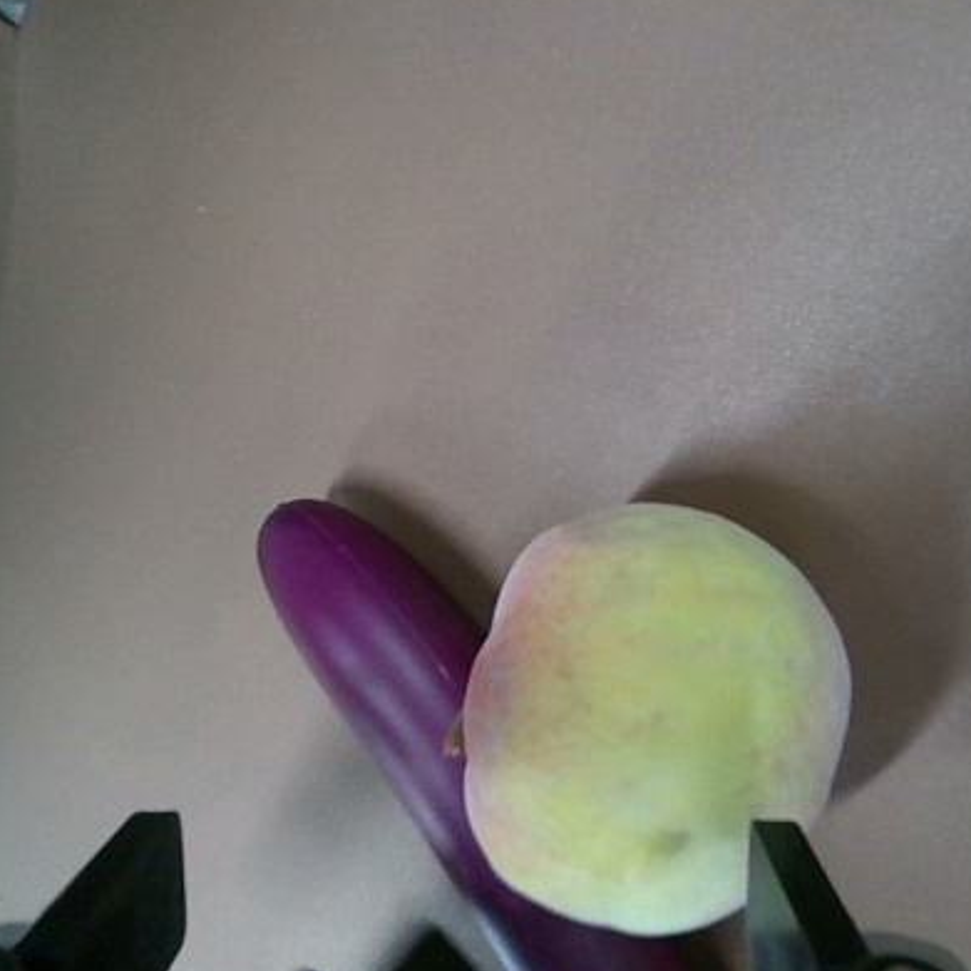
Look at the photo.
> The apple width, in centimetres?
about 6.7 centimeters
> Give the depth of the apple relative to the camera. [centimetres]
about 15.7 centimeters
